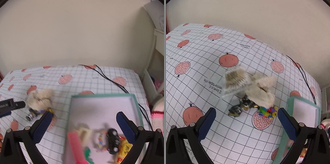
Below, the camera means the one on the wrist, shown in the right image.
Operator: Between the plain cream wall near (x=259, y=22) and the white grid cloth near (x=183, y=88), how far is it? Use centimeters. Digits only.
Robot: 42.3
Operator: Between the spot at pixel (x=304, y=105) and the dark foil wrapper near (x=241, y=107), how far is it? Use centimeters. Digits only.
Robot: 29.5
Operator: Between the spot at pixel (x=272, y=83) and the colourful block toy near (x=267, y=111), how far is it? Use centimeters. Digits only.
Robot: 7.9
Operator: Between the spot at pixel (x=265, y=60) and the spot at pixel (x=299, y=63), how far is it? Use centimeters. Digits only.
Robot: 25.3
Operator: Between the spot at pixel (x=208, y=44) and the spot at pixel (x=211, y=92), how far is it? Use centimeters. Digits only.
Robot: 22.6
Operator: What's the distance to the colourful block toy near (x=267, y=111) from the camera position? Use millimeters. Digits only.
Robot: 191
